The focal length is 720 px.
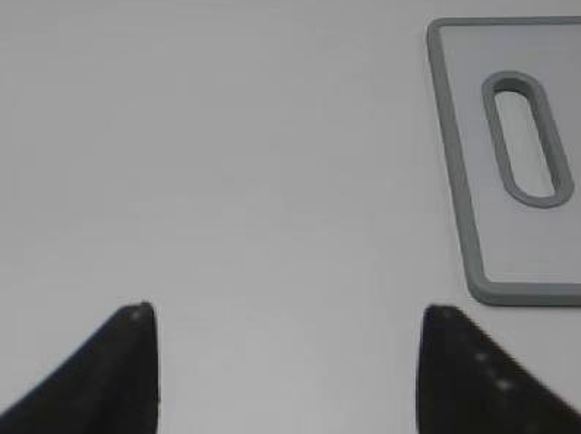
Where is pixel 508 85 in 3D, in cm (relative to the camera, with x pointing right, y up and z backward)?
(14.7, 8.9, -48.3)

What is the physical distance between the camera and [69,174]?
448 millimetres

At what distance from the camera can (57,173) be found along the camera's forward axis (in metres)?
0.45

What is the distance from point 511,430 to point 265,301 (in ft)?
1.03

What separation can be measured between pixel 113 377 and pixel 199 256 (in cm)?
31.7

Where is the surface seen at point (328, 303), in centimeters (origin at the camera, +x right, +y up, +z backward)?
(2.0, -4.6, -39.1)

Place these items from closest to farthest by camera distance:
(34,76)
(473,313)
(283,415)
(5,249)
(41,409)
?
1. (41,409)
2. (283,415)
3. (473,313)
4. (5,249)
5. (34,76)

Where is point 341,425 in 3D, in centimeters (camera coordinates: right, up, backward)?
(2.4, -9.9, -35.2)

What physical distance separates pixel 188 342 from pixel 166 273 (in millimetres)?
45

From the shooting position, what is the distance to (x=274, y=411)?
357 millimetres

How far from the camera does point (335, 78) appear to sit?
0.49 meters

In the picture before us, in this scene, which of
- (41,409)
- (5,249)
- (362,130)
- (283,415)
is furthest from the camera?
(362,130)

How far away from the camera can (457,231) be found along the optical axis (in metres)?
0.42

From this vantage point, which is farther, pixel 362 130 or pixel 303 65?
pixel 303 65

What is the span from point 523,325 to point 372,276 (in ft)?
0.27

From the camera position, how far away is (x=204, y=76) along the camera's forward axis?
1.633ft

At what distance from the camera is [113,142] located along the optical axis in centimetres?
46.3

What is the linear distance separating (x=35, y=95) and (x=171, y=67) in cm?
9.5

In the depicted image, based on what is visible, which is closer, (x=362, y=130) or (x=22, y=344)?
(x=22, y=344)

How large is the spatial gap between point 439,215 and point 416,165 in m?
0.04

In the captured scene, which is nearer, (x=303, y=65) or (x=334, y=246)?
(x=334, y=246)

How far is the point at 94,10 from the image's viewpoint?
544 millimetres

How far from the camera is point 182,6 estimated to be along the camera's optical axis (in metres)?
0.55
